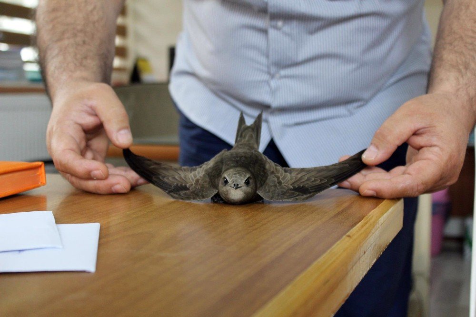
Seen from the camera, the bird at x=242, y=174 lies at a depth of 104 centimeters.
